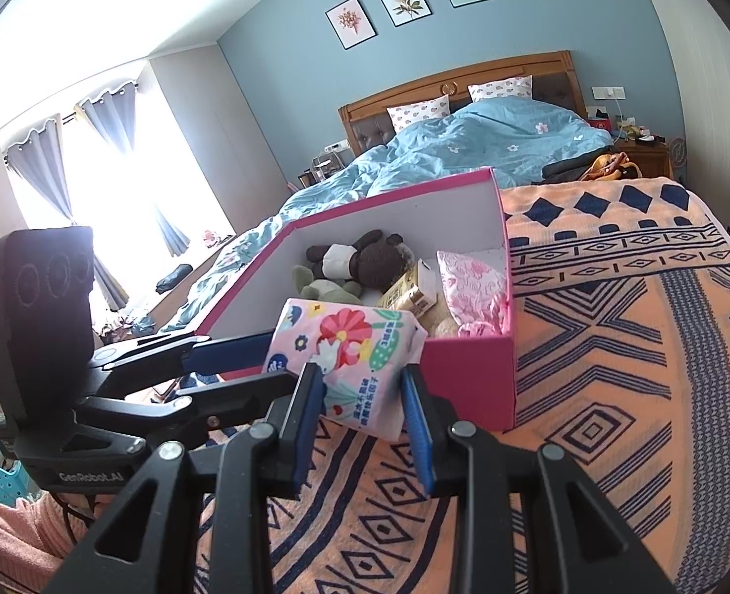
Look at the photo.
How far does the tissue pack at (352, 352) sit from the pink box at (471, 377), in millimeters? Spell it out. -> seventy-seven millimetres
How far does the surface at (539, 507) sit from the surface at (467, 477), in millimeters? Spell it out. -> twenty-two millimetres
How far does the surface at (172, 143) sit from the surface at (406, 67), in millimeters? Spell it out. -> one thousand nine hundred ninety-six millimetres
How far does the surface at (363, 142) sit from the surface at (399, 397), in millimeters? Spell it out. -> two thousand three hundred ninety-four millimetres
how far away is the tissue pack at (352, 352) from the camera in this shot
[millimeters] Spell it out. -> one hundred twenty-five millimetres
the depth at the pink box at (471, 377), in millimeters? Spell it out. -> one hundred sixty millimetres
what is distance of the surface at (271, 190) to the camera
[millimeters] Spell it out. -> two thousand seven hundred sixty-eight millimetres
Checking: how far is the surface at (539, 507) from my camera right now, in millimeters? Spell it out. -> fifty-two millimetres
